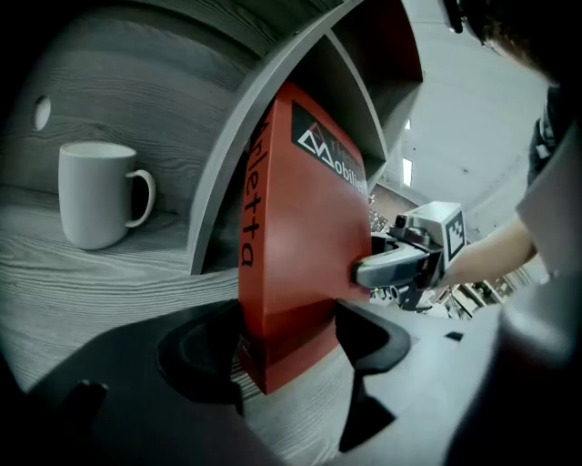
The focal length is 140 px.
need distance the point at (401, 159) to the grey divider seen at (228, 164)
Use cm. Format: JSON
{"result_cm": 395.0}
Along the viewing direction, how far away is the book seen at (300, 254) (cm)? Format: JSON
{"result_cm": 7.6}
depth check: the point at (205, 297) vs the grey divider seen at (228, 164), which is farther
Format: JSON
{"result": "point at (205, 297)"}
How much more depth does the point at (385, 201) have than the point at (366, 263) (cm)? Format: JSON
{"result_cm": 409.3}
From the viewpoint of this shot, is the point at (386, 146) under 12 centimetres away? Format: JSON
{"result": false}
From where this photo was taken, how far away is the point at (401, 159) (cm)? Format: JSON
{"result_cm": 247.5}
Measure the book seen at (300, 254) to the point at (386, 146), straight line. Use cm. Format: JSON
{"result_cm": 32.3}
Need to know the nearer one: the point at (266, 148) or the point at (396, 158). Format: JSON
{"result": "point at (266, 148)"}
